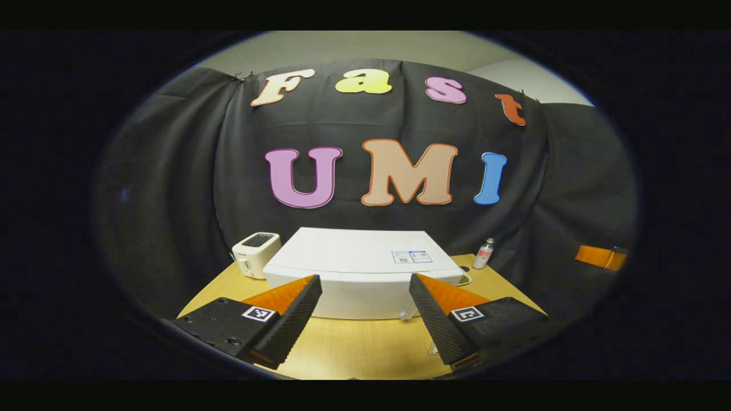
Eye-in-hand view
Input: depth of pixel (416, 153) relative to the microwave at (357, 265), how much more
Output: about 25.7 cm
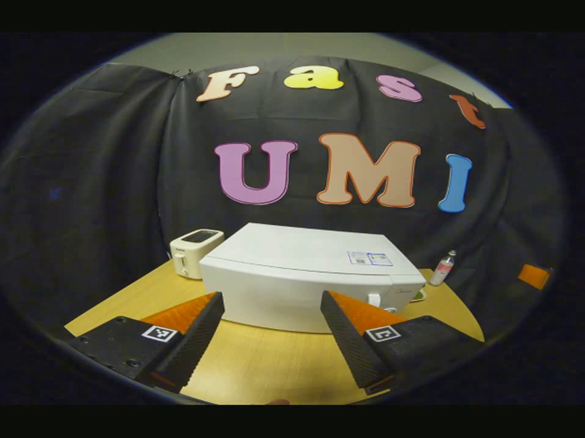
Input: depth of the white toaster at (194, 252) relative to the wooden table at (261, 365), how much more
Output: about 25.4 cm
